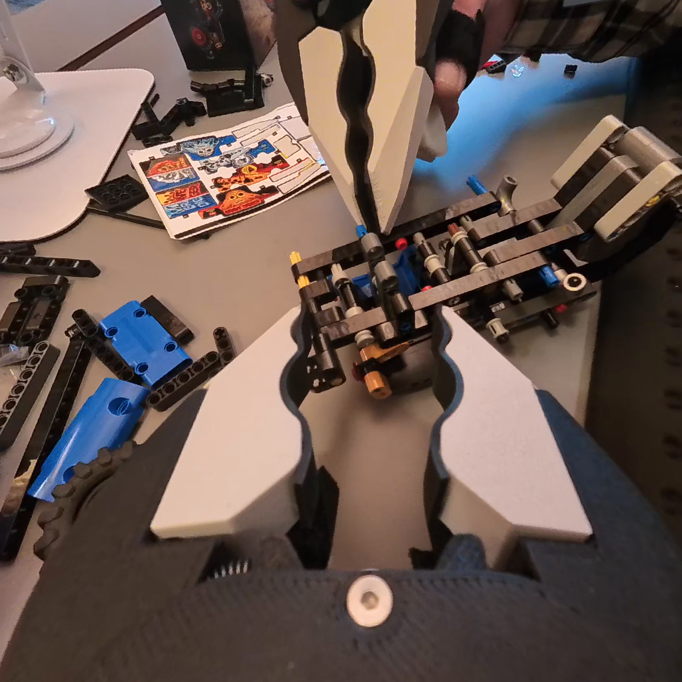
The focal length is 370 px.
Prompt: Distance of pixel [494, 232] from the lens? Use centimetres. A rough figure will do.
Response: Depth: 16 centimetres.

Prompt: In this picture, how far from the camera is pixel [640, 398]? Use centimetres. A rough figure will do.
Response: About 14 centimetres.

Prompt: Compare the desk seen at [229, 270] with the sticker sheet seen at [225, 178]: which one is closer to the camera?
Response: The desk sits closer.

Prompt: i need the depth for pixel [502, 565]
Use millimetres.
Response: Depth: 62 millimetres.

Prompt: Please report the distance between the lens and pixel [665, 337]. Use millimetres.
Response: 154 millimetres from the camera.

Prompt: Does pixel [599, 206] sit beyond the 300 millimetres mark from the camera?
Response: No

